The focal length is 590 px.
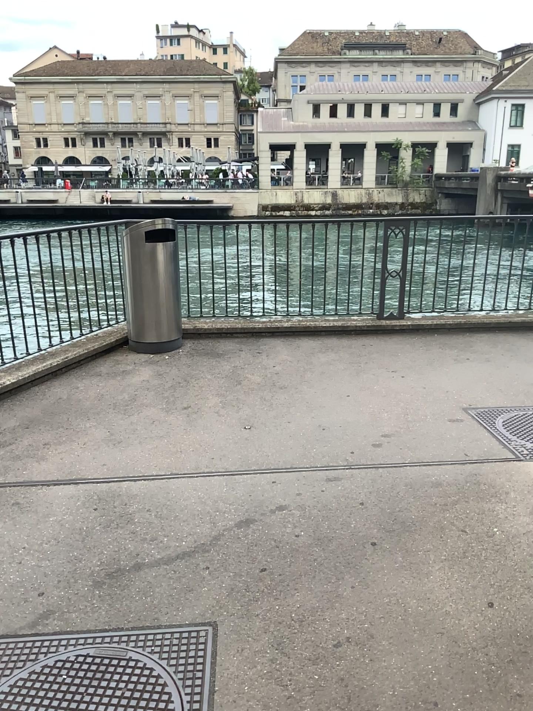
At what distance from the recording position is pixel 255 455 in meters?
3.34

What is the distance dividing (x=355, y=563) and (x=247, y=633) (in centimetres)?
55

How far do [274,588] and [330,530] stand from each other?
441 mm

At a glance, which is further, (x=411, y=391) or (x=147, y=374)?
(x=147, y=374)

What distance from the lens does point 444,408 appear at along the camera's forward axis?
3.92 metres

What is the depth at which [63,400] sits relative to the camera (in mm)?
4184

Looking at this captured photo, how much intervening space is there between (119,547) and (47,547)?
32cm

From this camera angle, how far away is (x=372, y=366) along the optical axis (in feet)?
15.7

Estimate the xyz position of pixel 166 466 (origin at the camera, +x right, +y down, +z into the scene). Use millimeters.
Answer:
(-542, 652, 3229)

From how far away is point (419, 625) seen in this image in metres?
2.06

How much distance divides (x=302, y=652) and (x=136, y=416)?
2244 millimetres

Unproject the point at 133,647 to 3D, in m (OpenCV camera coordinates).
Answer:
(-0.46, 1.03, 2.03)

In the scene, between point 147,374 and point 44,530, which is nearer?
point 44,530

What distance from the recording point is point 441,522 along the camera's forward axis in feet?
8.65

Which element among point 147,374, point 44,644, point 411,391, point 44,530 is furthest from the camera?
point 147,374

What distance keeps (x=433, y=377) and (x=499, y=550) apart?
2.17 metres

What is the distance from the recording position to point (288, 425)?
3.74 m

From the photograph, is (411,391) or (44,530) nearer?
(44,530)

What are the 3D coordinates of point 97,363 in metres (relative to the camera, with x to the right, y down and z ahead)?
(-1.42, 0.14, 4.96)

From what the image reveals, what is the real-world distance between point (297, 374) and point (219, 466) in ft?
5.18

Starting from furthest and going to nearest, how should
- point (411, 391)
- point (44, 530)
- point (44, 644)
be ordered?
point (411, 391) → point (44, 530) → point (44, 644)

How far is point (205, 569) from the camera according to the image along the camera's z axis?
7.86 feet

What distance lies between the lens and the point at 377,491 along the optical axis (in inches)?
115
